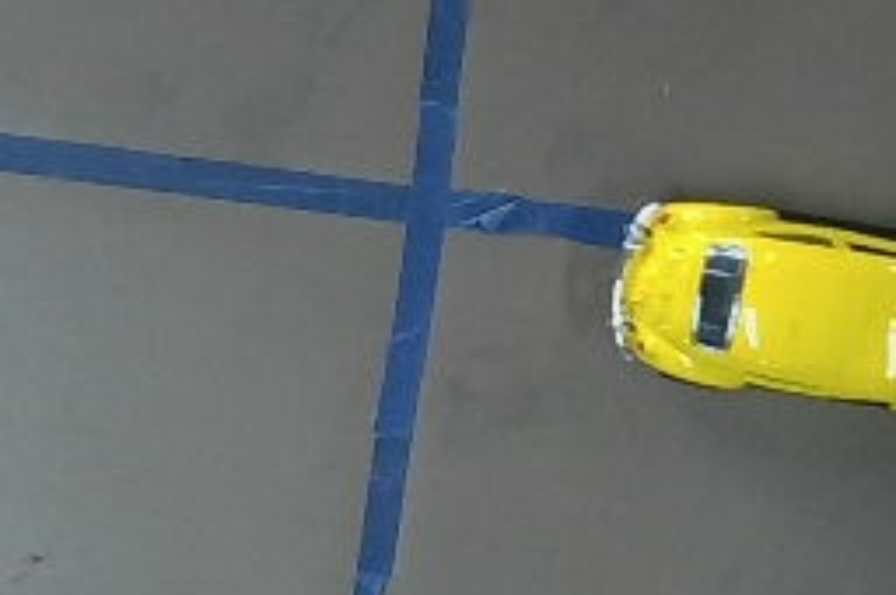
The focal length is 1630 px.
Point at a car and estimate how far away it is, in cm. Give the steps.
Position in the image: (736, 292)
Edges: (819, 395), (847, 229)
Size in pixels = √((847 - 819)² + (395 - 229)²) = 168 px
Physical size ≈ 4.2 cm
Depth = focal length · physical size / size in pixels = 1630 · 4.2 / 168 = 40.8 cm
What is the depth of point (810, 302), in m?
0.405
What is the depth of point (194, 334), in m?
0.438
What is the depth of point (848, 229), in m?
0.429
